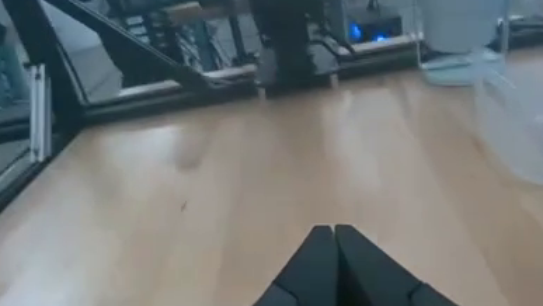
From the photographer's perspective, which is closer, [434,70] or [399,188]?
[399,188]

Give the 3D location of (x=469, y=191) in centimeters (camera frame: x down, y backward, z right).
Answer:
(3.2, -37.4, 16.5)

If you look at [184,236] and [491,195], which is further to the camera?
[184,236]

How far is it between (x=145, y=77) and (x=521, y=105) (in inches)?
21.02

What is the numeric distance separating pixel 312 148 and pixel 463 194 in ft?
0.595

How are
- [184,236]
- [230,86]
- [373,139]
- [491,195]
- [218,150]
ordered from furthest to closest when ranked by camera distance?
[230,86], [218,150], [373,139], [184,236], [491,195]

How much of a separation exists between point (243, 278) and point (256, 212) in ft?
0.291

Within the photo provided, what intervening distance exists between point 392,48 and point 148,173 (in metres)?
0.407

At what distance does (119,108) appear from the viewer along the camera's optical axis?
74.2cm

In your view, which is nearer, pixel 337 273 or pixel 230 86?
pixel 337 273

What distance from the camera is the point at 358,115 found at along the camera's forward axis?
1.849 feet

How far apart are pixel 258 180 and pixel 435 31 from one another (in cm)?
30.5

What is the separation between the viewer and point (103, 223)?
0.451 meters

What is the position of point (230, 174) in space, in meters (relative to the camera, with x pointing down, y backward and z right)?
(0.024, -0.490, -0.043)

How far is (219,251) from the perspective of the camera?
0.369 m

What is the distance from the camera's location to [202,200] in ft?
1.488

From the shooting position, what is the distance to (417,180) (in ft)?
1.332

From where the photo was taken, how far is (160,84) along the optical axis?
2.408 feet

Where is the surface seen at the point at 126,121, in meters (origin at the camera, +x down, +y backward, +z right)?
(-0.049, -0.737, -0.229)

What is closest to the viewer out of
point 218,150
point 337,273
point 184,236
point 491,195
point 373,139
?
point 337,273

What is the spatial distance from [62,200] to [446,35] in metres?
0.499

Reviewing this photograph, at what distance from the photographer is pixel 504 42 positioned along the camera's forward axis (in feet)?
1.949

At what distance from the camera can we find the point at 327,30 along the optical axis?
2.196 ft
